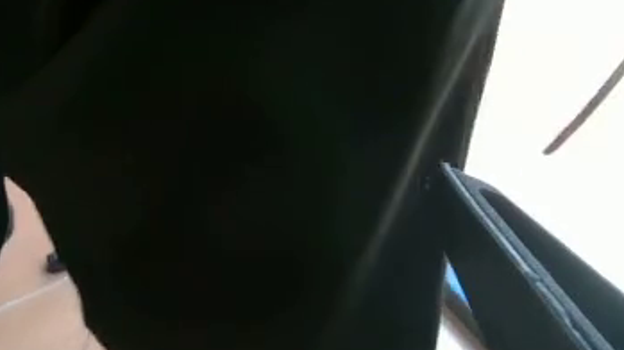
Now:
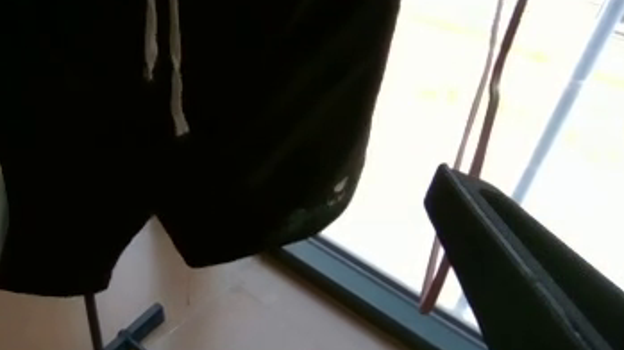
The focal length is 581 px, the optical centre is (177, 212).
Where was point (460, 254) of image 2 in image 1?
on the gripper
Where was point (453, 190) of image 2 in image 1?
on the gripper
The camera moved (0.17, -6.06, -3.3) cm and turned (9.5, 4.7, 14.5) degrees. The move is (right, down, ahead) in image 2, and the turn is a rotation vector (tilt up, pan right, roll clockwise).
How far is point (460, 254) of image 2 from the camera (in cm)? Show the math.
In image 1: it moves with the camera, so can't triangulate
Depth by eye ~ 13.4 cm
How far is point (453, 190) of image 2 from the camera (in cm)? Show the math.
In image 1: it moves with the camera, so can't triangulate
Depth by eye ~ 13.7 cm
